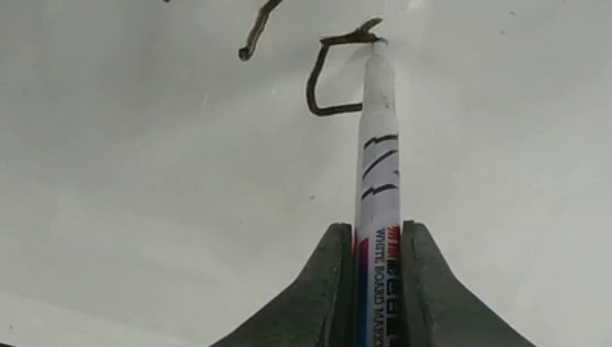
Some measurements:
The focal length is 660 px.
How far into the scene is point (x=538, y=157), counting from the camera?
204 mm
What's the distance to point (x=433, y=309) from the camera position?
89 mm
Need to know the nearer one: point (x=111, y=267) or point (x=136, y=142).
point (x=136, y=142)
